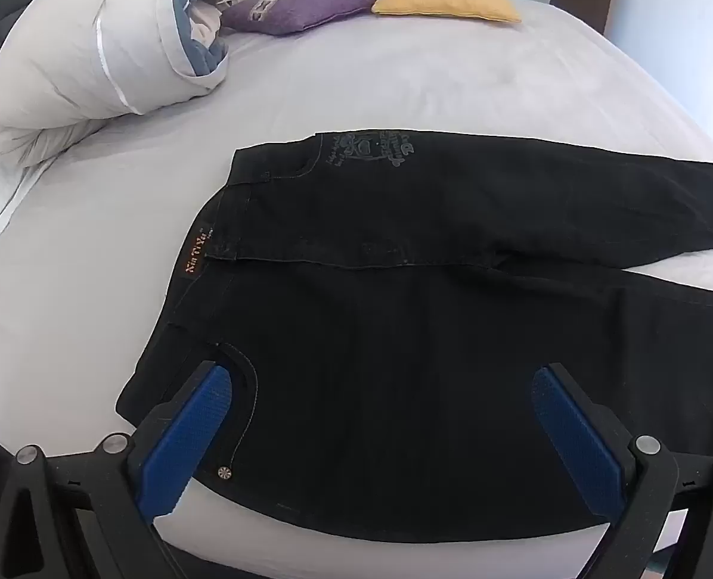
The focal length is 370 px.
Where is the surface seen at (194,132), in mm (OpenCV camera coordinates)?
(-278, -256, 534)

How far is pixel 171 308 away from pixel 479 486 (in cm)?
30.8

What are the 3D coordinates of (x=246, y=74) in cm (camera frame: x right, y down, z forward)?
(-23.8, -43.9, 64.4)

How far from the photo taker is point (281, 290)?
340mm

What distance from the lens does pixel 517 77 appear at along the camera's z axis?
23.59 inches

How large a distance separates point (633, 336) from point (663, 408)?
8.1 cm

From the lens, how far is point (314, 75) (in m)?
0.617

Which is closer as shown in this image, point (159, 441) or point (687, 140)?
point (159, 441)

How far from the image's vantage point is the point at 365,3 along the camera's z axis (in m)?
0.837

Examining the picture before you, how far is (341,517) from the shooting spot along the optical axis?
229 mm

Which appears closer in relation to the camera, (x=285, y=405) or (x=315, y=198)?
(x=285, y=405)

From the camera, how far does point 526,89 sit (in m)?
0.573

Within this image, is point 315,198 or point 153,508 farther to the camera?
point 315,198

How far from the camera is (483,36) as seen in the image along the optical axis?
728 mm

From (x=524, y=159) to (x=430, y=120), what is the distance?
0.177 meters

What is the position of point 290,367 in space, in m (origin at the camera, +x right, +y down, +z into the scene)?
(-0.056, 0.066, 0.301)

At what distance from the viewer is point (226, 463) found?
0.823 ft

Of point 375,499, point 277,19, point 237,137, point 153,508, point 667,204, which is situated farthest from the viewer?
point 277,19

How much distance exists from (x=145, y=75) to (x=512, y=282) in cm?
59.1

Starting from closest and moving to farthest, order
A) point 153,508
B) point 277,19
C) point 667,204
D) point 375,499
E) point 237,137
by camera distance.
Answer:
1. point 153,508
2. point 375,499
3. point 667,204
4. point 237,137
5. point 277,19

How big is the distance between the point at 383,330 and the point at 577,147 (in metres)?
0.388

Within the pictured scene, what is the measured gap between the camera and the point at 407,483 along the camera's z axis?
0.242 metres

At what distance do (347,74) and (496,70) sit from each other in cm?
30.9
